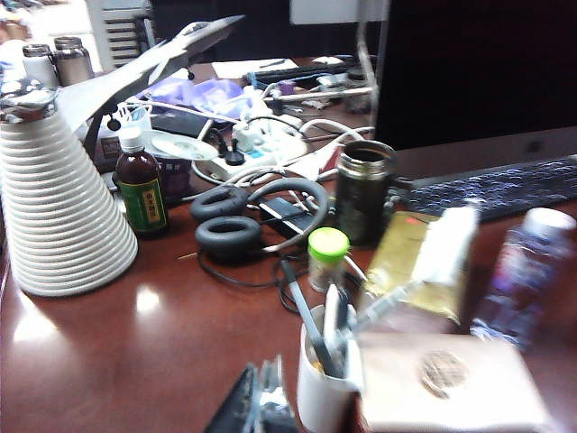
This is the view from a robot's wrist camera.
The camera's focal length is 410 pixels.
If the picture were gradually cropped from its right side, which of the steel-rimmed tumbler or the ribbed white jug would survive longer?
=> the ribbed white jug
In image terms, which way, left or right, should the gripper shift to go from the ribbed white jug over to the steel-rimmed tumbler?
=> right
